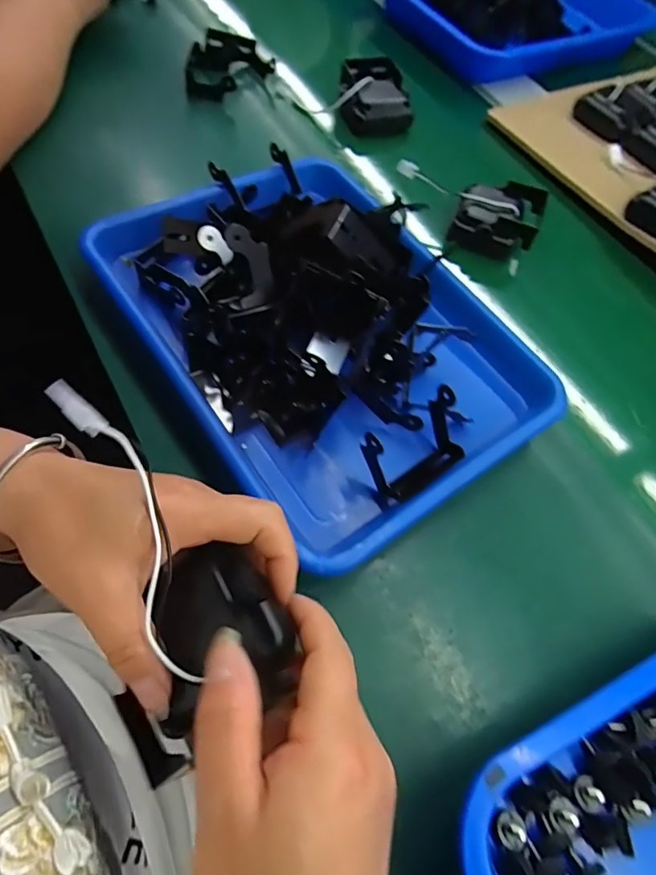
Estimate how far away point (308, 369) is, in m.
0.322
